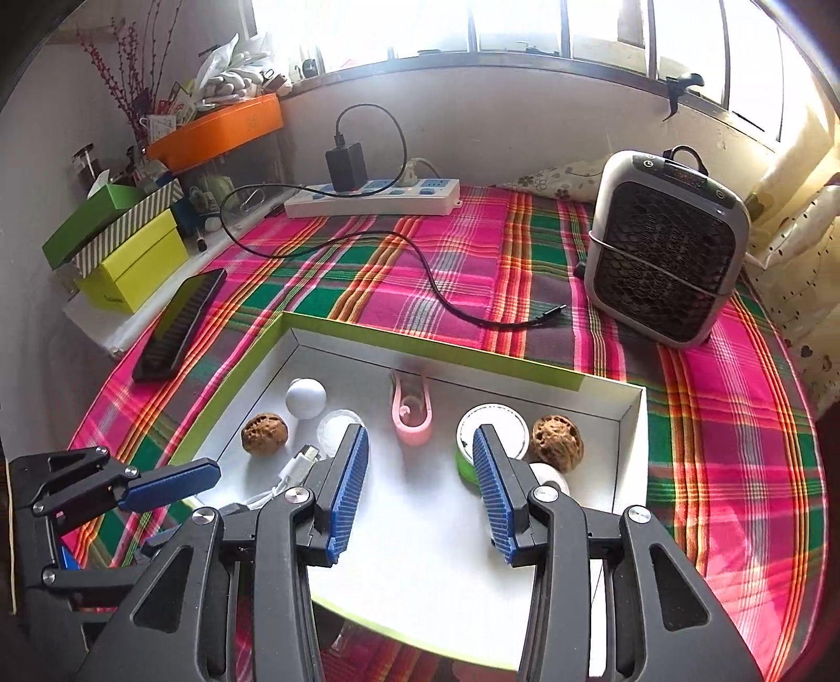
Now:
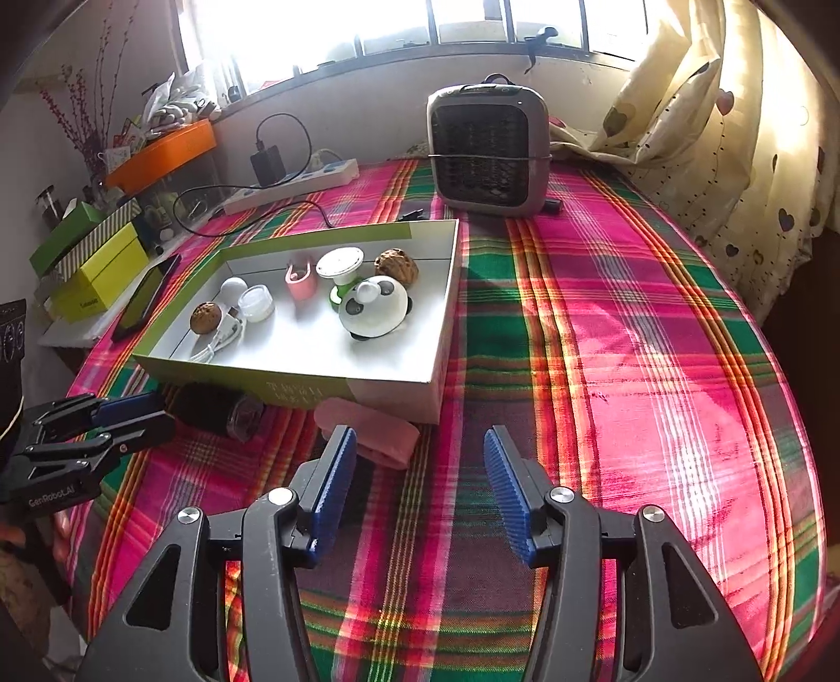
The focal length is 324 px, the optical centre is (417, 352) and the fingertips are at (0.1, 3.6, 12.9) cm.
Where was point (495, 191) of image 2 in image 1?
[665, 317]
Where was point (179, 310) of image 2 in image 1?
[226, 404]
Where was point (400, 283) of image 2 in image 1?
[565, 476]
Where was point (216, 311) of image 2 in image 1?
[281, 434]
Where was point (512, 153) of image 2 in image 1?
[702, 282]
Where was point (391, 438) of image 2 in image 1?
out of view
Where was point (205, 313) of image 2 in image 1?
[265, 439]
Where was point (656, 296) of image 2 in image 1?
[774, 487]
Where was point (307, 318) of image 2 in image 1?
[422, 486]
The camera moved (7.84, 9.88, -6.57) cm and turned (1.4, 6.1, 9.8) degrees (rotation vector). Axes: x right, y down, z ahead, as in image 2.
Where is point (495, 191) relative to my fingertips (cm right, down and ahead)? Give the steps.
Match in image 1: (665, 317)
Lens distortion: too large to triangulate
Estimated depth ≈ 26.6 cm
Right of the camera ≈ 7.2 cm
Down from the camera ≈ -14.8 cm
Offset = (right, down, depth) - fingertips = (7.2, -14.8, 26.6) - (0.1, 3.6, 12.9) = (7.1, -18.4, 13.7) cm
If I closed now, would that point be between the fingertips? no
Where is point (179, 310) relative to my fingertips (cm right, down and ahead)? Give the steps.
Match in image 1: (226, 404)
Lens distortion: too large to triangulate
Estimated depth ≈ 22.9 cm
Right of the camera ≈ -21.3 cm
Down from the camera ≈ -3.7 cm
Offset = (right, down, depth) - fingertips = (-21.3, -3.7, 22.9) - (0.1, 3.6, 12.9) = (-21.4, -7.3, 10.0) cm
If I closed now, would that point be between the fingertips? no
